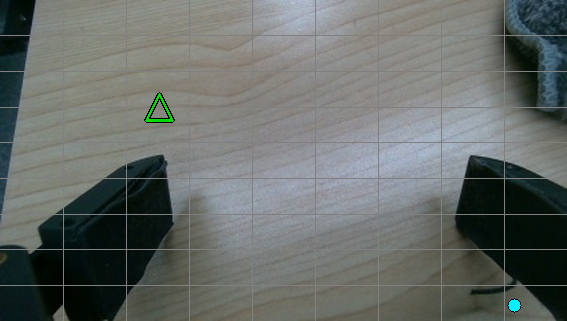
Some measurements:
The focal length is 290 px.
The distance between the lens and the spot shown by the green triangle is 12 centimeters.
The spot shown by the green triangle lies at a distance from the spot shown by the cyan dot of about 14 centimeters.
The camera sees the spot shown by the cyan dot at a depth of 9 centimeters.
